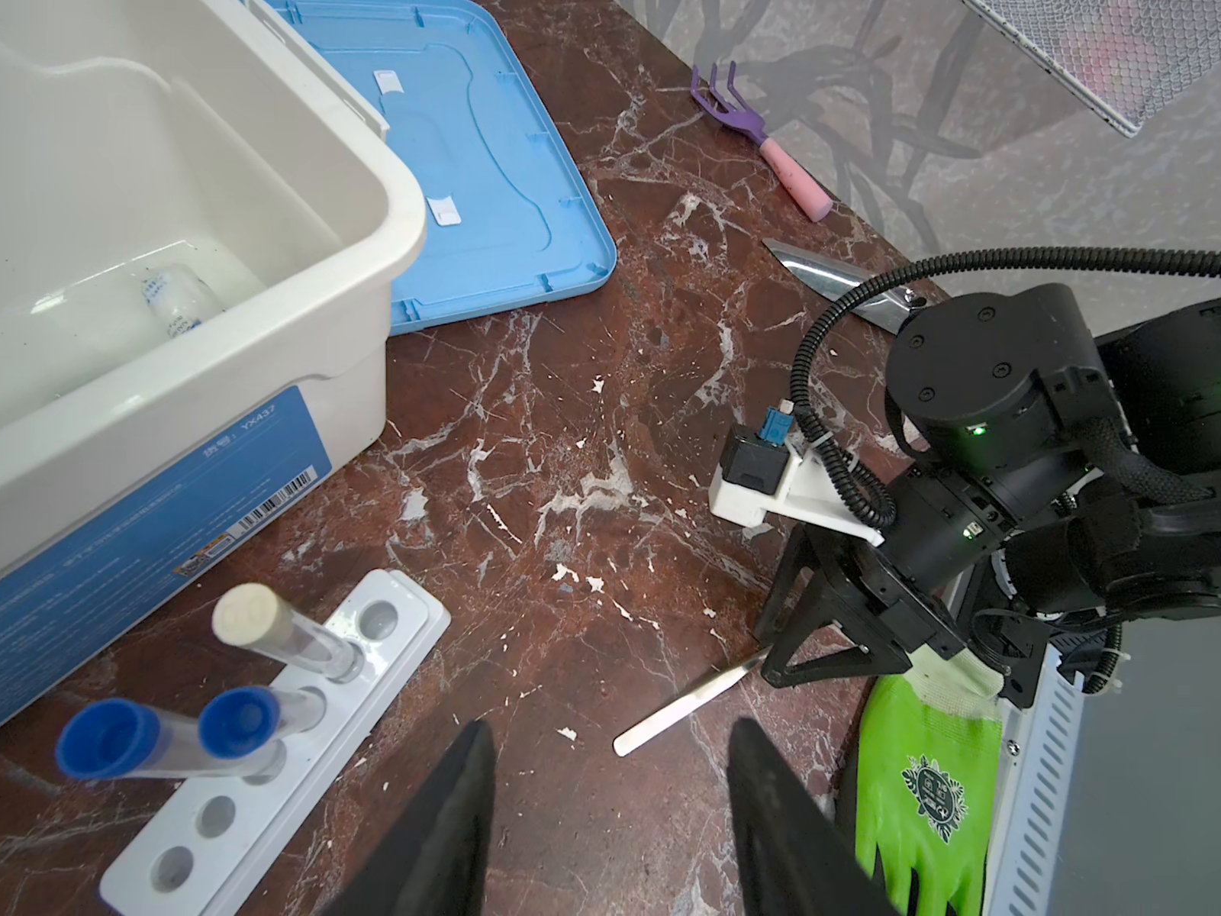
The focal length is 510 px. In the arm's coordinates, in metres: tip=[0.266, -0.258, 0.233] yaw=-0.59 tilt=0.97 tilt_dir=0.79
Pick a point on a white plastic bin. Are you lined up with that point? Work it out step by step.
White plastic bin: at (114, 141)
Going straight down, the gripper lands at: (499, 747)
Offset right in the image: about -0.240 m
Offset up in the image: about 0.275 m
Image right, in the arm's axes = (cos(yaw), sin(yaw)) = (cos(-0.59), sin(-0.59)) = (0.831, -0.556)
Image up, in the arm's axes = (-sin(yaw), cos(yaw)) = (0.556, 0.831)
Move = offset right * image right + offset up * image up = -0.240 * (0.831, -0.556) + 0.275 * (0.556, 0.831) = (-0.047, 0.362) m
Goal = tip + move = (0.266, -0.258) + (-0.047, 0.362) = (0.219, 0.104) m
Distance to move = sqrt((-0.047)^2 + 0.362^2) = 0.365 m
Lined up (within 0.02 m)? 0.365 >= 0.02, so no
